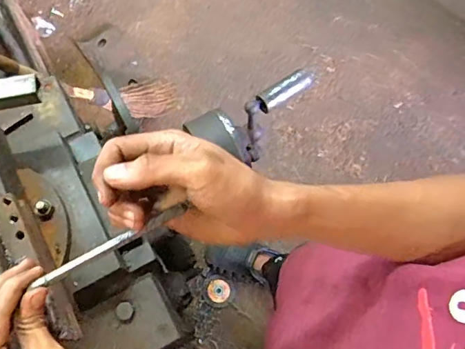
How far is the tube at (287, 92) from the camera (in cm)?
62.4
